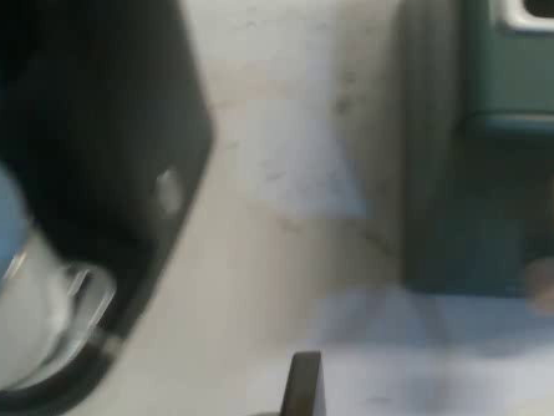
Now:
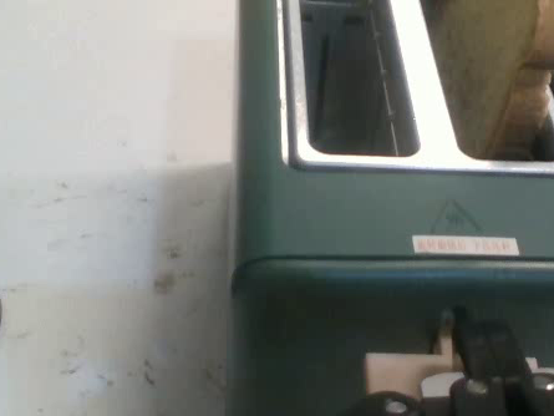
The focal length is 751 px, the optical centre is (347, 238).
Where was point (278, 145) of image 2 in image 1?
[491, 5]
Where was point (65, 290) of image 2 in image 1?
[262, 108]
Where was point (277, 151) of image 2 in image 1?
[490, 12]
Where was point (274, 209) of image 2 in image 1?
[490, 68]
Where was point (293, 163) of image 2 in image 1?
[506, 26]
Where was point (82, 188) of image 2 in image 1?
[267, 13]
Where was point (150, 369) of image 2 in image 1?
[334, 179]
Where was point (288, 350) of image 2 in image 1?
[486, 181]
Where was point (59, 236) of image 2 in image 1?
[252, 58]
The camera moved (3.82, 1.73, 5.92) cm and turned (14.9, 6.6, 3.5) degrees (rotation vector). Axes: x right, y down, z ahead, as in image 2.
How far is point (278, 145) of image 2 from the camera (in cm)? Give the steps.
Match in image 1: (491, 5)
Lens distortion: small
With the camera's turn undone = (491, 5) rotated by (-14.9, -6.6, -3.5) degrees = (390, 204)
Disparity in x = 390 - 278 = 112 px
Pixels from centre = 390 - 347 = 43 px
Depth = (focal length * move right - pixels from centre * move ahead) / disparity = (751 * 3.82 - 43 * 5.92) / 112 = (2868.82 - 254.56) / 112 = 2614.26 / 112 = 23.3 cm
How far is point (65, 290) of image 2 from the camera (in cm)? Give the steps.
Match in image 1: (262, 108)
Lens distortion: small
With the camera's turn undone = (262, 108) rotated by (-14.9, -6.6, -3.5) degrees = (172, 312)
Disparity in x = 172 - 65 = 107 px
Pixels from centre = 172 - 347 = -175 px
Depth = (focal length * move right - pixels from centre * move ahead) / disparity = (751 * 3.82 - (-175) * 5.92) / 107 = (2868.82 - (-1036)) / 107 = 3904.82 / 107 = 36.5 cm
